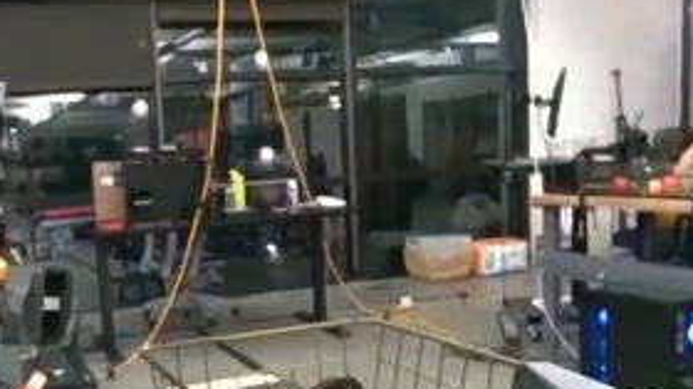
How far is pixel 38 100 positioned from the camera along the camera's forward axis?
4.283 metres

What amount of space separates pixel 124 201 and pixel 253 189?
819 millimetres

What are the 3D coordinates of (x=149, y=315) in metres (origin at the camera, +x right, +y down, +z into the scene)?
(-1.084, 0.665, 4.320)

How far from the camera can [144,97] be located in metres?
4.506

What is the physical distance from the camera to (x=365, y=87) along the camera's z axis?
17.774ft

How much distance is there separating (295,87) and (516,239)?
1.790 m

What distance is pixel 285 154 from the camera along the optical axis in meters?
5.061

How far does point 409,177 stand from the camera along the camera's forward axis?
552.6 cm

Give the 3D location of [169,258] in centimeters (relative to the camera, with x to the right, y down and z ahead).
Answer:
(-97.9, 35.2, 437.1)

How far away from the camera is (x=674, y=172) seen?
368.3cm

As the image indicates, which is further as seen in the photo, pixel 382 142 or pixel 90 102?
pixel 382 142

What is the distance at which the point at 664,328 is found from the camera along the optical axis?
3328mm

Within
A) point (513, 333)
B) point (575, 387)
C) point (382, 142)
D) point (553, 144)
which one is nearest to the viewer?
point (575, 387)

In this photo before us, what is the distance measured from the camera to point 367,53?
543.5 cm

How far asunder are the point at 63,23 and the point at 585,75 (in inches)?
129.57

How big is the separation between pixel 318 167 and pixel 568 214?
1.593m

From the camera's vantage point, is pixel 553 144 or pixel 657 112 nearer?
pixel 553 144

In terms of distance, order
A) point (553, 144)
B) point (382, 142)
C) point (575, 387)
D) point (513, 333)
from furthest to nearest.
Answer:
point (382, 142), point (553, 144), point (513, 333), point (575, 387)

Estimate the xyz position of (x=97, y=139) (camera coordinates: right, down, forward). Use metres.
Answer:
(-1.393, -0.312, 4.407)

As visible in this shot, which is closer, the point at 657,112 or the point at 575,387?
the point at 575,387

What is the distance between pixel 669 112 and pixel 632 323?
96.64 inches

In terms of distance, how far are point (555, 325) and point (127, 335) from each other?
2111mm

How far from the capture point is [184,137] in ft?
15.263
